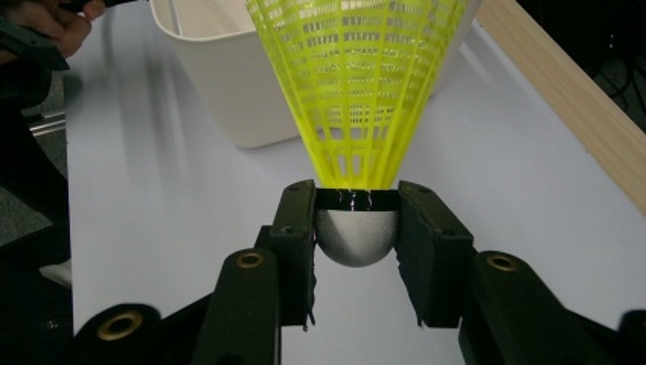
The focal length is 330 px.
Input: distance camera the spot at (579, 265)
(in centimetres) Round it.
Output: 29
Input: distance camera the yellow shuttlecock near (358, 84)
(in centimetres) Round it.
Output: 8
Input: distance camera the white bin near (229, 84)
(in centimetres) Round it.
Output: 24
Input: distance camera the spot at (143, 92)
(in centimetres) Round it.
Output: 38
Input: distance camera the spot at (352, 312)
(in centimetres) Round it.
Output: 27
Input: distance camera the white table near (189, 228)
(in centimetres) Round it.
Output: 31
